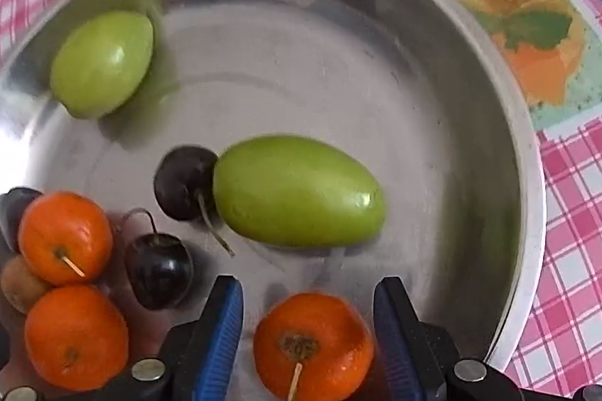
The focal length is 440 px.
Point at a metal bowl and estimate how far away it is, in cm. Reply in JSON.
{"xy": [286, 26], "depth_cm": 17.9}
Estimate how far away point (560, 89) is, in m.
0.157
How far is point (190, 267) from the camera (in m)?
0.144
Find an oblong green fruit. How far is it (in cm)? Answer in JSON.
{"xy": [281, 189], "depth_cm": 12.8}
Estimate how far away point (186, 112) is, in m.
0.178
